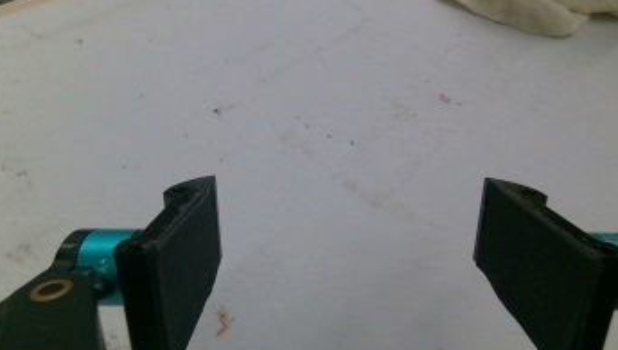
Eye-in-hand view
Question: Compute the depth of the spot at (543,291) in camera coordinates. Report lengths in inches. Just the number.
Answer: 3.0

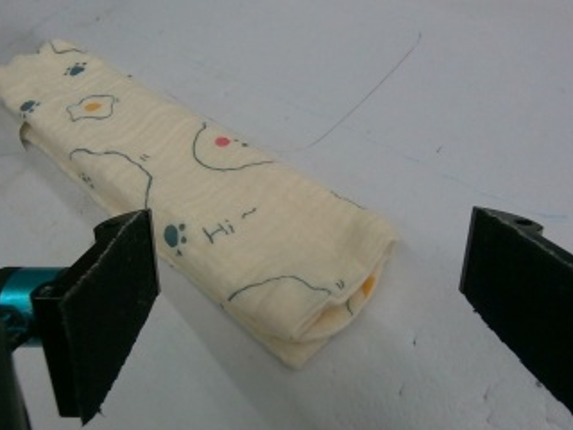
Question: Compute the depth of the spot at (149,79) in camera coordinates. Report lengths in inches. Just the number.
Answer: 11.1

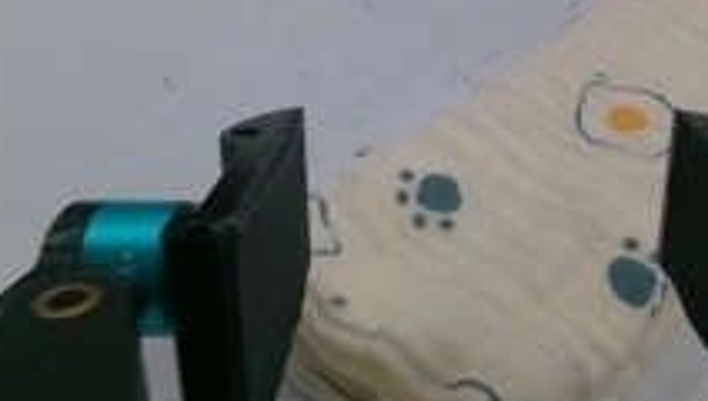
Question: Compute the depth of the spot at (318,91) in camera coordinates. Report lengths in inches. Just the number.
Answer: 8.0

